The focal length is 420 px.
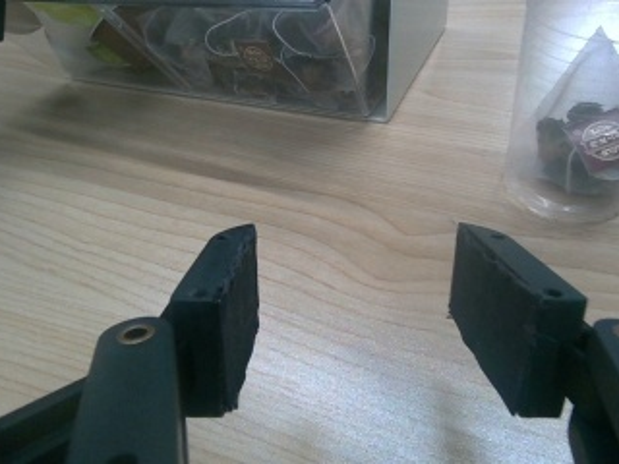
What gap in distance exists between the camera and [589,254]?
152mm

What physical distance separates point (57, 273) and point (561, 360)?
19.5 centimetres

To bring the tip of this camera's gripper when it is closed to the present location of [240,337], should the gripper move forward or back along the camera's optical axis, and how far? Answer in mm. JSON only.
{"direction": "back", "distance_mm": 28}

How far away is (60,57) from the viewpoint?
0.30 m

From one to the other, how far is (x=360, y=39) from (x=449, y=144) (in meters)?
0.07

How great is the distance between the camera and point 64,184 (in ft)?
0.77

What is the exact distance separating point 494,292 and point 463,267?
1.5 centimetres

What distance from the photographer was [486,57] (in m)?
0.26

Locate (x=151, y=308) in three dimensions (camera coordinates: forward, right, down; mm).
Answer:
(167, -62, 30)

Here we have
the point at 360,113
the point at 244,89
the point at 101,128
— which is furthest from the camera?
the point at 101,128

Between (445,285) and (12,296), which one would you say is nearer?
(445,285)

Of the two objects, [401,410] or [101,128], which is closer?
[401,410]

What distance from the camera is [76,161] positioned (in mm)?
249

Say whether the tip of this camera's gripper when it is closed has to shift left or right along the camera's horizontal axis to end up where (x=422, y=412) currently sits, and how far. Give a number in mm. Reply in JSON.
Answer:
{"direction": "right", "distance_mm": 22}

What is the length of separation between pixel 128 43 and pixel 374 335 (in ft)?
0.71

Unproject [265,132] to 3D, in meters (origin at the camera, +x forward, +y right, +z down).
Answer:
(0.239, -0.025, -0.056)

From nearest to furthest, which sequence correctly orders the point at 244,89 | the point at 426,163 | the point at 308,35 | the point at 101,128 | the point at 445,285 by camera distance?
the point at 445,285 < the point at 308,35 < the point at 426,163 < the point at 244,89 < the point at 101,128

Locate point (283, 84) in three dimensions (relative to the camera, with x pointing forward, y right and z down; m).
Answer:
(0.222, -0.014, -0.078)

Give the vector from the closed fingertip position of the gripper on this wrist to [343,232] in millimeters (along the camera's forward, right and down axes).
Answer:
(66, 3, -6)

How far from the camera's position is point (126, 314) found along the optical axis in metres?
0.17

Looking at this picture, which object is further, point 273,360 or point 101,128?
point 101,128

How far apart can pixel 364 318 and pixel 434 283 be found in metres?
0.03

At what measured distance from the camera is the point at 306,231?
0.18 metres

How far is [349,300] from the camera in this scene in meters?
0.15

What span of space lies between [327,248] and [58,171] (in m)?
0.17

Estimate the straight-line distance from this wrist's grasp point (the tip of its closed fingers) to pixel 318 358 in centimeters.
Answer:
4.8

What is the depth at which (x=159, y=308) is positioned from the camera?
0.17 m
